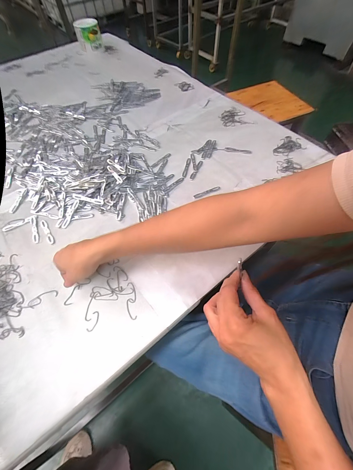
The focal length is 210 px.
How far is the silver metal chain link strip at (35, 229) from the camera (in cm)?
43.6
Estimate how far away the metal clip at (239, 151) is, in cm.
54.4
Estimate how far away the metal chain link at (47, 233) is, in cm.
43.5
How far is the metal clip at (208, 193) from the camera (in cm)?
47.8
